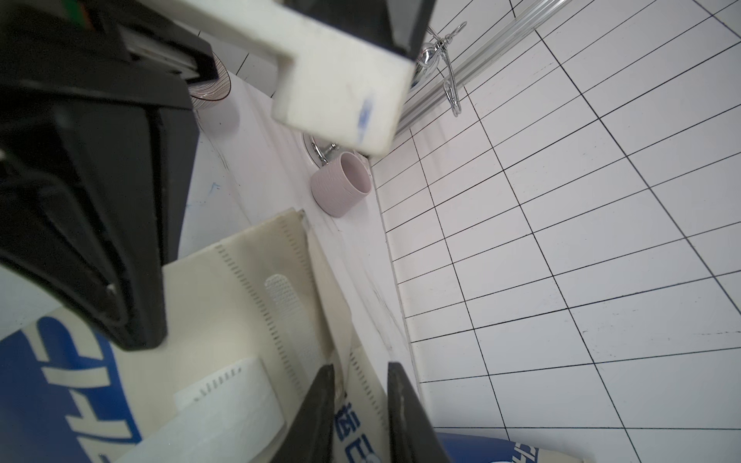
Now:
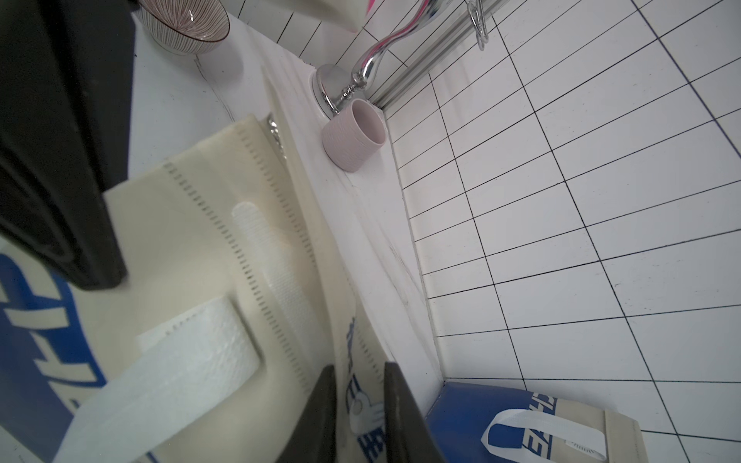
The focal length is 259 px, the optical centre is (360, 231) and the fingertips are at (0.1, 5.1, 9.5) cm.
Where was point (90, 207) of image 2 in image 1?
[152, 279]
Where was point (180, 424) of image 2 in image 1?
out of view
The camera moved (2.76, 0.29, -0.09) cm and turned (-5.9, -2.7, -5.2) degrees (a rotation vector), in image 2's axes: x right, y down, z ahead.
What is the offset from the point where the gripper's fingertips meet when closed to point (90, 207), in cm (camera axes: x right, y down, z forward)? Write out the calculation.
In image 1: (152, 279)
Lens distortion: small
Corrected for the turn = (152, 279) rotated by (5.9, 2.7, 5.2) degrees = (171, 233)
Shift in x = 171 - 90 = 81 px
Pixels from centre = 171 - 360 = -189 px
Depth = (focal length × move right - pixels from centre × move ahead) / shift = (259 × 2.76 - (-189) × (-0.09)) / 81 = (714.84 - 17.01) / 81 = 697.83 / 81 = 8.6 cm
Right of the camera = (x - centre x) × depth / focal length = (90 - 360) × 8.6 / 259 = -9.0 cm
Down from the camera = (y - centre y) × depth / focal length = (207 - 231) × 8.6 / 259 = -0.8 cm
Offset = (right, down, depth) - fingertips = (-9.0, -0.8, 8.6) - (0.1, 5.1, 9.5) = (-9.1, -5.9, -0.9) cm
Between the fingers? no
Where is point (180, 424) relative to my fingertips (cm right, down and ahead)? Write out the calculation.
In image 1: out of view, so can't triangulate
Depth by eye ≈ 9.8 cm
Right of the camera ≈ -6.8 cm
Down from the camera ≈ 6.9 cm
Offset = (right, down, depth) - fingertips = (-6.8, 6.9, 9.8) - (0.1, 5.1, 9.5) = (-6.9, 1.8, 0.3) cm
Between the fingers? no
